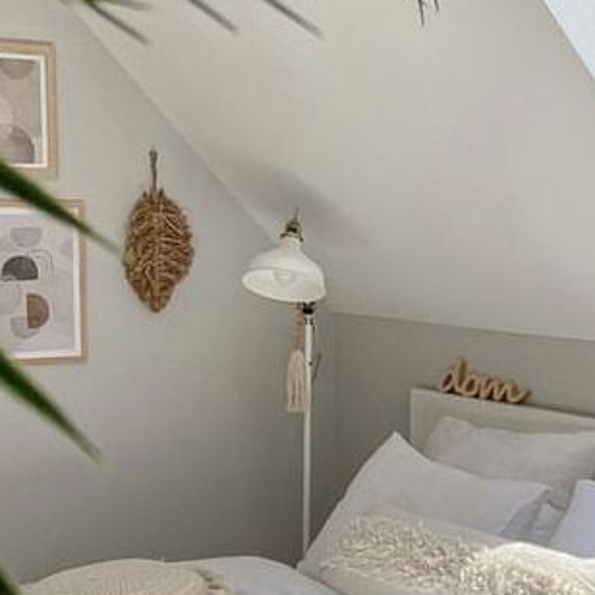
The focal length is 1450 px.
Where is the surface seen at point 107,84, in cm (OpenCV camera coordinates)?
(-57, -64, 443)

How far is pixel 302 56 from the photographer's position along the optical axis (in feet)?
12.1

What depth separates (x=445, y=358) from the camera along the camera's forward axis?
4.39 meters

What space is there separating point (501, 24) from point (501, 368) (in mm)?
1409

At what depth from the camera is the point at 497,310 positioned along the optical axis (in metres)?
4.08

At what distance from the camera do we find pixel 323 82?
371 cm

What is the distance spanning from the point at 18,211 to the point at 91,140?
1.01 feet

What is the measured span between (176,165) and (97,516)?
1109 millimetres

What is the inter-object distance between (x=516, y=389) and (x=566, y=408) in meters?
0.18

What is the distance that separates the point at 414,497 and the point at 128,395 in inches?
45.5

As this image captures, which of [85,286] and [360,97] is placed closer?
[360,97]

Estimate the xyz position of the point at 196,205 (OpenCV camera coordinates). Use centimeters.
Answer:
(-32, -29, 459)

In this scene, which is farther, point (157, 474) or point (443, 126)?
point (157, 474)

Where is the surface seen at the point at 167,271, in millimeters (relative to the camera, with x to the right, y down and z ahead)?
(-399, -80, 4511)

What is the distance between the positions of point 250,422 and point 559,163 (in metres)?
1.80

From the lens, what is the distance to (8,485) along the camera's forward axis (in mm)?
4344

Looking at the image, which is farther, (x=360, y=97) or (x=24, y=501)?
(x=24, y=501)

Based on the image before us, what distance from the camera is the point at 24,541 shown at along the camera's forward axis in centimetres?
437

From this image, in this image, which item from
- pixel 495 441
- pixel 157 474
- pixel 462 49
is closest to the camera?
pixel 462 49

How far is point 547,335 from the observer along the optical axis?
3.98 metres

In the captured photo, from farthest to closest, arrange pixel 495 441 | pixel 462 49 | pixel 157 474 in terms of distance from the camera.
1. pixel 157 474
2. pixel 495 441
3. pixel 462 49

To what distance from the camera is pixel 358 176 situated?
402cm

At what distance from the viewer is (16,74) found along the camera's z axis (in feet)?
14.0
